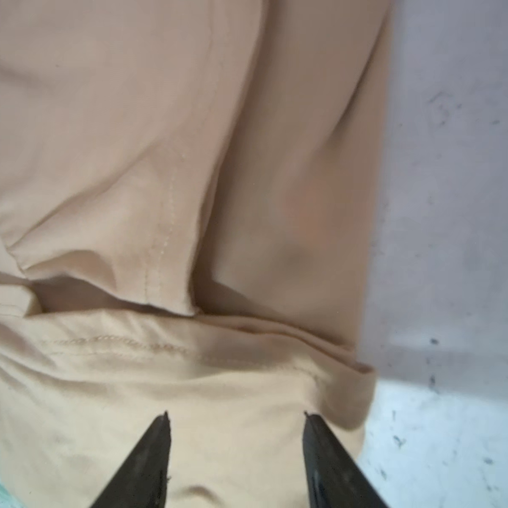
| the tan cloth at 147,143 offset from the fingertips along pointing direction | 0.051 meters |
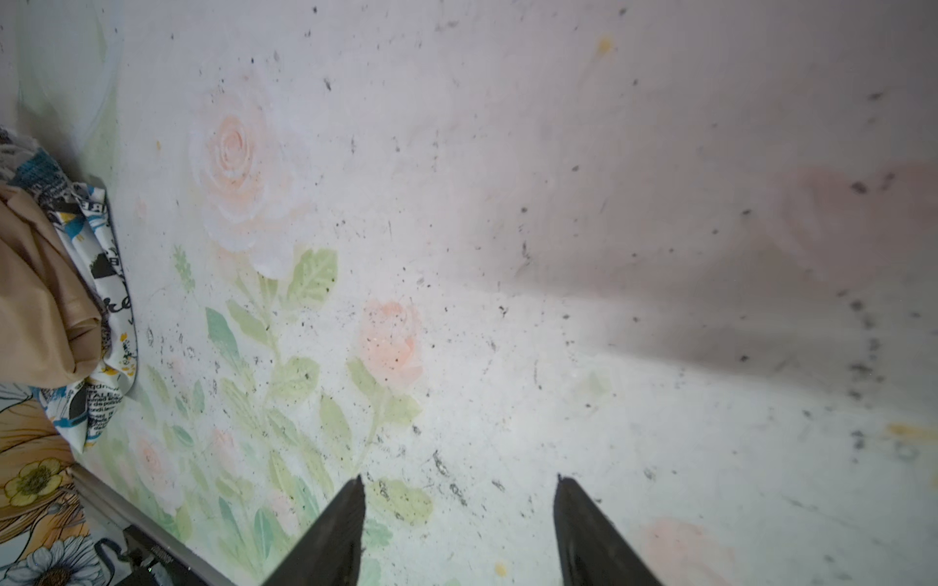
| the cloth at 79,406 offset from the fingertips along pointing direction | 0.178 meters |
